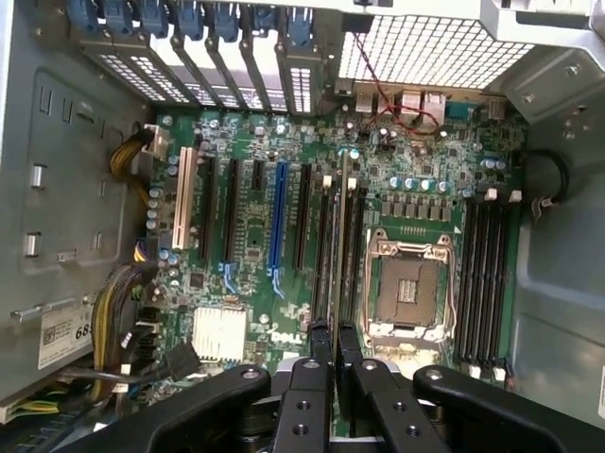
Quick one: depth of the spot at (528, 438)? The spot at (528, 438) sits about 7.8cm away.
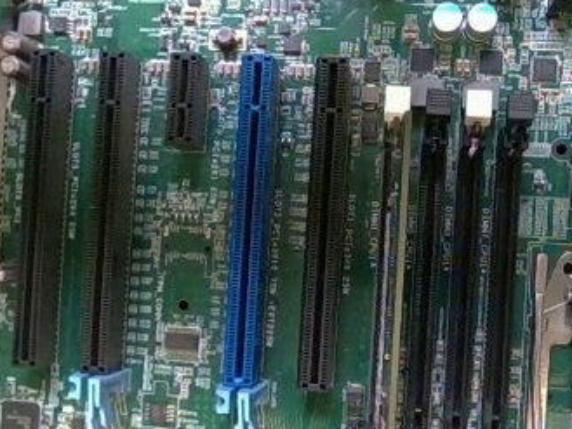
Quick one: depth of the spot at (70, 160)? The spot at (70, 160) sits about 20.4cm away.
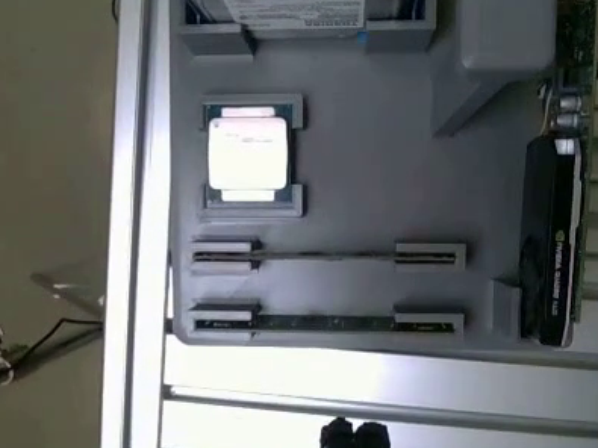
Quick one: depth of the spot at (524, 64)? The spot at (524, 64) sits about 18.5cm away.
